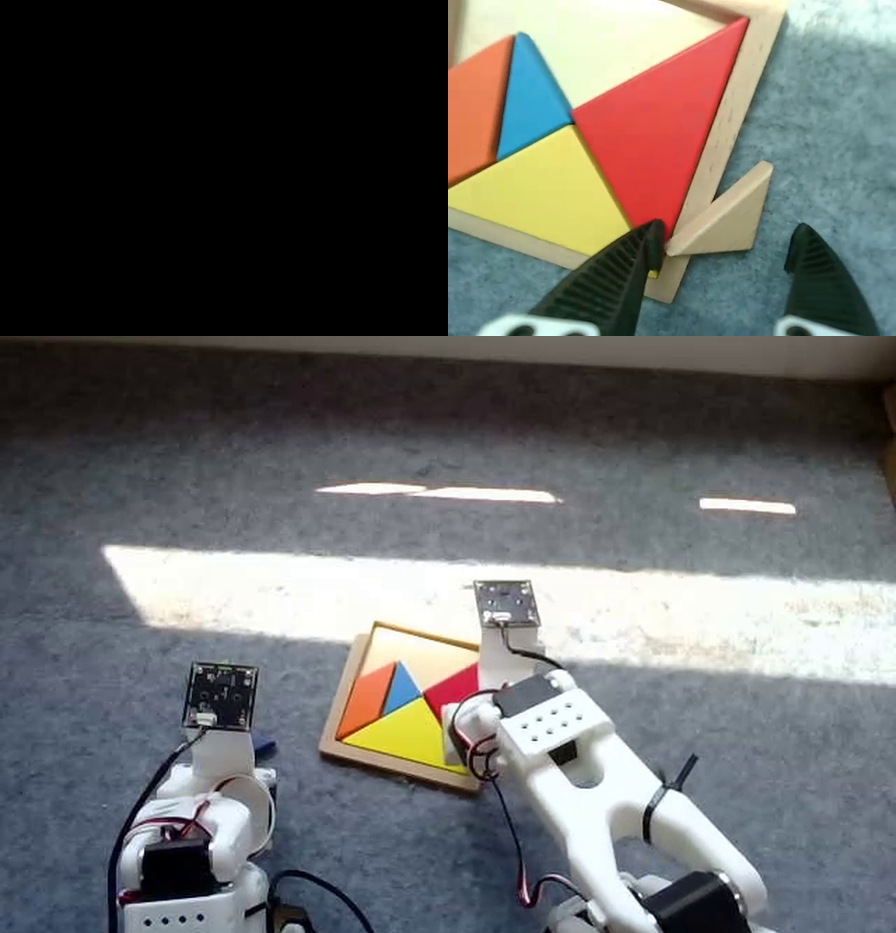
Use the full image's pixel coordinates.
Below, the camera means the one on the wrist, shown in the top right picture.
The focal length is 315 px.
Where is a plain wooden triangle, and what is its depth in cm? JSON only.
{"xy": [724, 218], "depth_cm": 11.6}
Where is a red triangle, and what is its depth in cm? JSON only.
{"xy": [658, 126], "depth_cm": 11.3}
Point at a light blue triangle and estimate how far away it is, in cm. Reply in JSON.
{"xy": [528, 98], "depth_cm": 11.5}
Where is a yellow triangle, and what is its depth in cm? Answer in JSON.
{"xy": [546, 189], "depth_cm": 12.2}
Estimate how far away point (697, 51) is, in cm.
10.6
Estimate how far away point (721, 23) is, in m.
0.11
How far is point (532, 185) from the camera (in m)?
0.12
